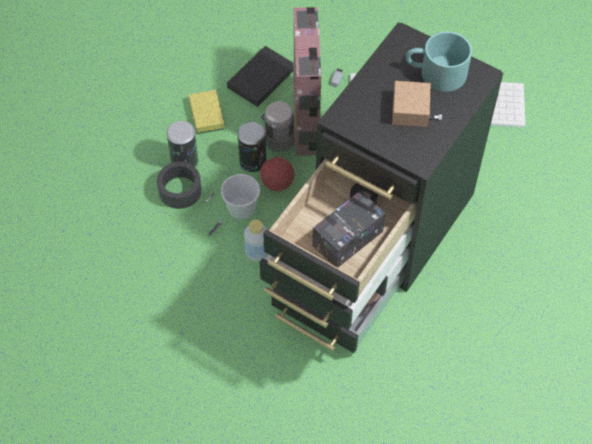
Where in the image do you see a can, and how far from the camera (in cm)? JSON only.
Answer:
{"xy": [251, 146], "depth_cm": 265.5}

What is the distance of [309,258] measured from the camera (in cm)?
222.3

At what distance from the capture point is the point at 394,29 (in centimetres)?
239.6

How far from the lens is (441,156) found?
222.7cm

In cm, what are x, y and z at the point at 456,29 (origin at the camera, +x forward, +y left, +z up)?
(299.0, -41.7, 50.2)

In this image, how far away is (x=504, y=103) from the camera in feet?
9.320

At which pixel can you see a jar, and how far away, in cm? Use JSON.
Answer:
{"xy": [279, 126], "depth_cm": 269.4}

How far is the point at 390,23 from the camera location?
3000mm

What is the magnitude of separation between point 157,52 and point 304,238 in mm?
859

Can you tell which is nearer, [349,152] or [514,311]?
[349,152]

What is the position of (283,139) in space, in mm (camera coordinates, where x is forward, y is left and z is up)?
(2734, 31, 196)

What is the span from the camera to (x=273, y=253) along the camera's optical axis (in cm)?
229.5

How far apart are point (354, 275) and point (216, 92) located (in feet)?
2.524

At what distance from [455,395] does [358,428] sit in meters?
0.221

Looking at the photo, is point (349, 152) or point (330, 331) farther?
point (330, 331)

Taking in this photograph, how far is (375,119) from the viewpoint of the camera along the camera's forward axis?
2.274 meters

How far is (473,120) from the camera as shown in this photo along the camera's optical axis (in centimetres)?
230.0

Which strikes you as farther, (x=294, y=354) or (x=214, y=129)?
(x=214, y=129)

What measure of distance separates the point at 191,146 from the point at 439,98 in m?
0.655
